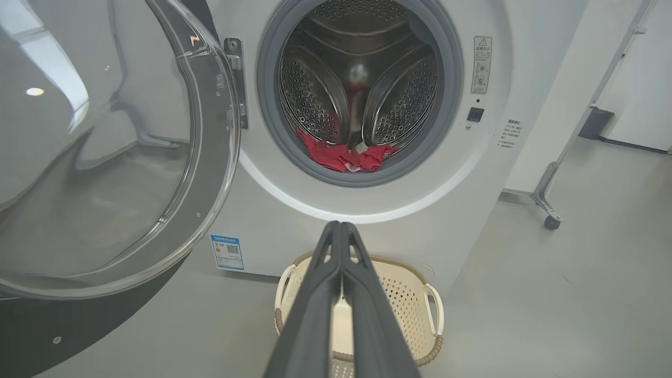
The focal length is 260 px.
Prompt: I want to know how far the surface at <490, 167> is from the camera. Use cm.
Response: 44.5

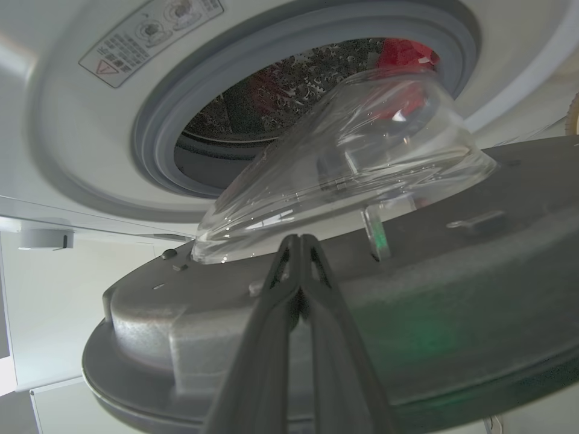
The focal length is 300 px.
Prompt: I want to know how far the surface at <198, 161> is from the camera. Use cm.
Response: 39.0

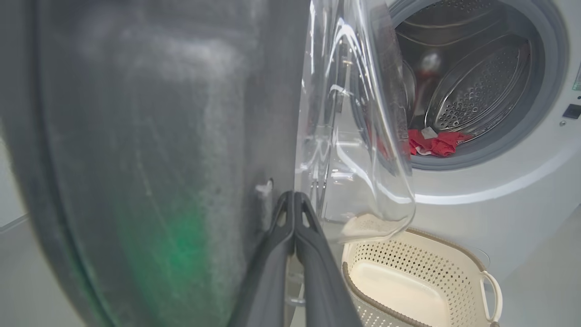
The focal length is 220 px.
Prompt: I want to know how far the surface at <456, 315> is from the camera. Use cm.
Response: 46.8

